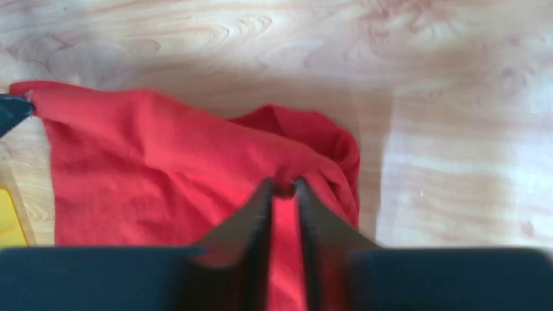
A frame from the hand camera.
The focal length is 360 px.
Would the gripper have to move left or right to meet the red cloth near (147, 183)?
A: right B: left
B: left
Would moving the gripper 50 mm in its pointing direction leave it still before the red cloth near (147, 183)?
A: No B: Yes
B: Yes
